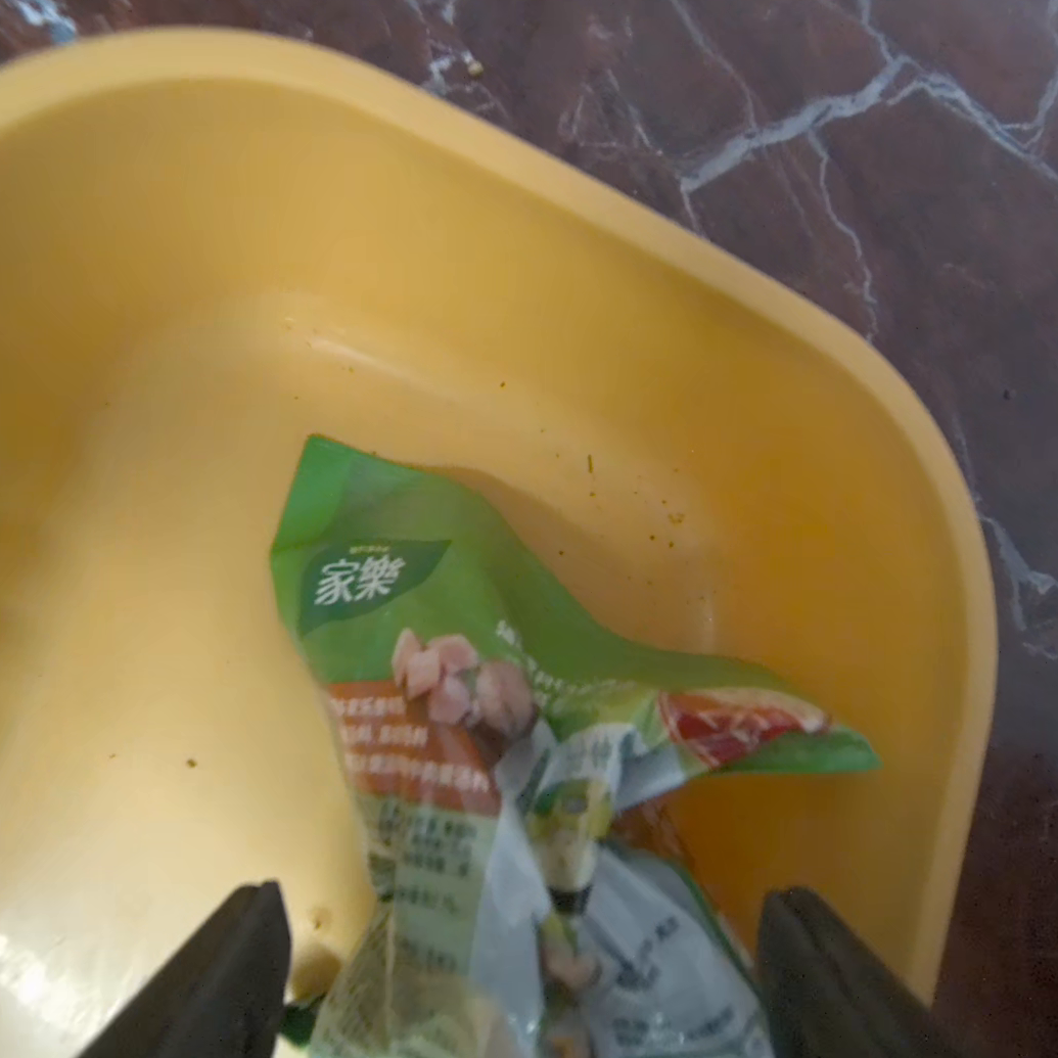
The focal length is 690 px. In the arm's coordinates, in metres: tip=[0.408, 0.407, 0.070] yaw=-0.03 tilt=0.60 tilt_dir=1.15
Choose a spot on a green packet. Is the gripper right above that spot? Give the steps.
Green packet: at (544, 991)
Going straight down, the gripper lands at: (523, 913)
Error right in the picture ≈ 0.001 m
Error up in the picture ≈ -0.007 m
Picture right, in the arm's axes = (cos(yaw), sin(yaw)) = (cos(-0.03), sin(-0.03)) = (1.000, -0.030)
Picture up, in the arm's axes = (-sin(yaw), cos(yaw)) = (0.030, 1.000)
Move = error right × picture right + error up × picture up = 0.001 × (1.000, -0.030) + (-0.007) × (0.030, 1.000) = (0.001, -0.007) m
Goal = tip + move = (0.408, 0.407) + (0.001, -0.007) = (0.409, 0.400) m
Length of the move = √(0.001² + (-0.007)²) = 0.007 m
Lined up (within 0.02 m)? 0.007 < 0.02, so yes
